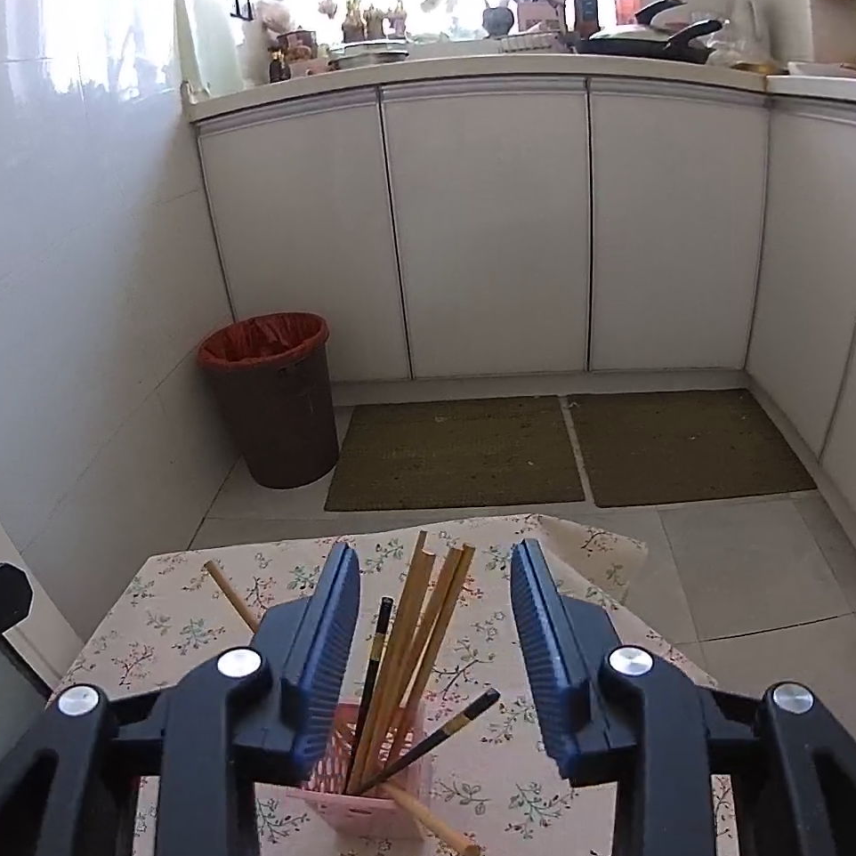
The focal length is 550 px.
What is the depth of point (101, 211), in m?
0.70
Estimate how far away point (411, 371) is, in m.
1.26
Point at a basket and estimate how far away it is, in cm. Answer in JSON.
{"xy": [368, 815], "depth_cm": 27.6}
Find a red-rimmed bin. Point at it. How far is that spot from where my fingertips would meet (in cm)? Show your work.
Where the fingertips would meet: pixel (440, 577), depth ≈ 12.9 cm
Red-rimmed bin: pixel (265, 365), depth ≈ 93.3 cm
Forward = object depth - fingertip depth = 93.3 - 12.9 = 80.4 cm
Right of the fingertips ≈ -30.2 cm
Down from the fingertips ≈ -14.4 cm
Total distance = √(forward² + right² + down²) = √(80.4² + (-30.2)² + (-14.4)²) = 87.1 cm
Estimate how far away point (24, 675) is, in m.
0.41
